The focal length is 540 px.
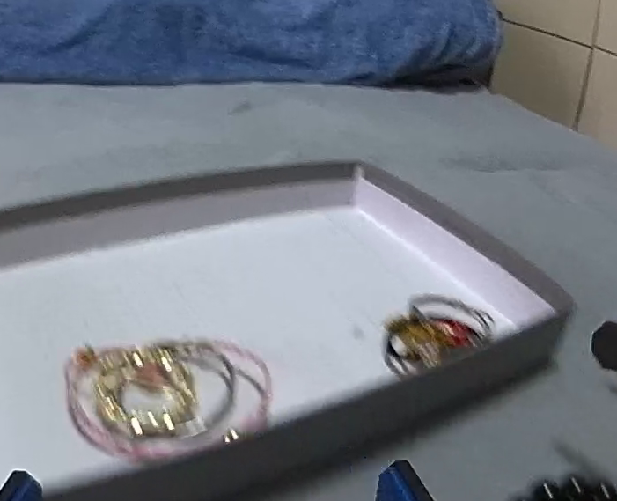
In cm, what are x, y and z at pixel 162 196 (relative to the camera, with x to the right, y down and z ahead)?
(-8.4, -3.3, 30.8)

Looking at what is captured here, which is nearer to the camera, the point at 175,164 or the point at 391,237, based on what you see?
the point at 391,237

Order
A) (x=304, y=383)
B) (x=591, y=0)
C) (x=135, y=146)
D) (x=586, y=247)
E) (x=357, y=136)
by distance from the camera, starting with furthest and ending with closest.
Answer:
1. (x=591, y=0)
2. (x=357, y=136)
3. (x=135, y=146)
4. (x=586, y=247)
5. (x=304, y=383)

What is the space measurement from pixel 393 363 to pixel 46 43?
82.8cm

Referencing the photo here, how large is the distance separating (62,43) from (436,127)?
0.61 metres

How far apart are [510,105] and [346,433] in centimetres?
98.3

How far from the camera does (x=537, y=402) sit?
23.7 centimetres

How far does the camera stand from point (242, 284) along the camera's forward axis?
11.16 inches

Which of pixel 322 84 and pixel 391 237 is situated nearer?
pixel 391 237

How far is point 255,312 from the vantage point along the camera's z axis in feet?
0.86

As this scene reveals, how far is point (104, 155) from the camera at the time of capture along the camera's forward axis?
1.485ft

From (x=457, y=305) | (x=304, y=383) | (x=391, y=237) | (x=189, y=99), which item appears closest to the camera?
(x=304, y=383)

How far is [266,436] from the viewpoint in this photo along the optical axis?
0.15 metres

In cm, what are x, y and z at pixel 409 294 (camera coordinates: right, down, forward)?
(5.7, 2.3, 29.9)

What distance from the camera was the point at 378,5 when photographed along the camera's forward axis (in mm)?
961

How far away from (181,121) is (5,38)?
46.7 cm

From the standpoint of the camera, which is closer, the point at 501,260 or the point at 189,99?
the point at 501,260

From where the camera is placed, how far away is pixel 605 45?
1.32m

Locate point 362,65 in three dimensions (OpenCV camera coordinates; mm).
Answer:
(107, -340, 958)

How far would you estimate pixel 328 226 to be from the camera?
1.174 ft

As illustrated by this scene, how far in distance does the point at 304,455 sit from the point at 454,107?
0.82 m

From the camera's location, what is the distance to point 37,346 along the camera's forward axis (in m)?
0.21

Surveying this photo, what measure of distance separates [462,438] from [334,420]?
0.07 meters
